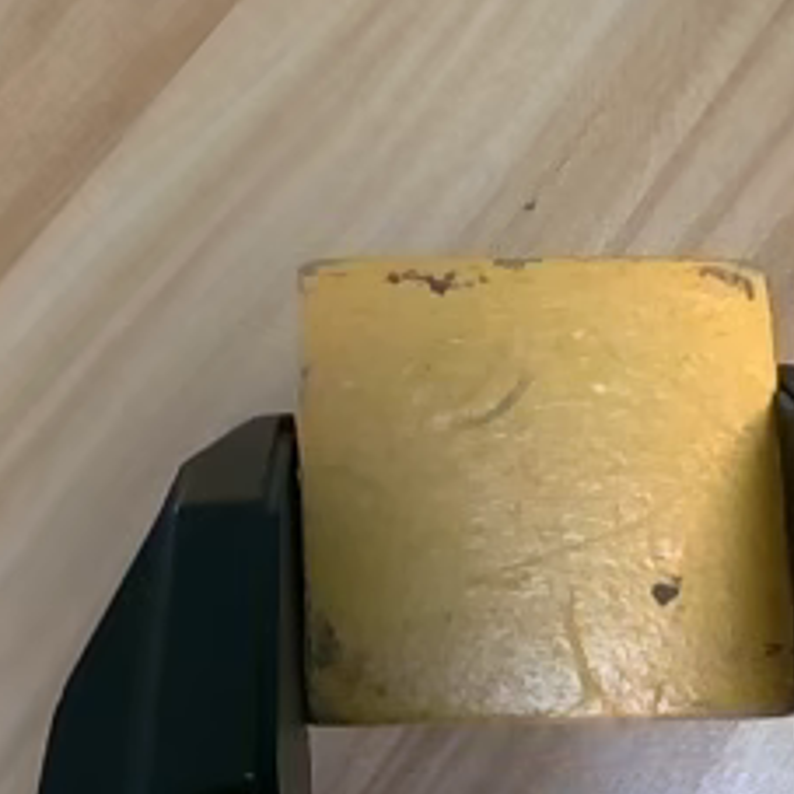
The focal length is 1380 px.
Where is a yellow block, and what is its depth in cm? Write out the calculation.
Pixel: (543, 487)
Edge pixels: (537, 262), (549, 720)
Apparent size = √((549 − 537)² + (720 − 262)²) = 458 px
Real size ≈ 3.7 cm
Distance = focal length × real size ÷ apparent size = 1380 × 3.7 ÷ 458 = 11.1 cm
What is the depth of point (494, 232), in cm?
23.3
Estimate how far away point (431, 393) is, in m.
0.111
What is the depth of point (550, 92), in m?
0.241
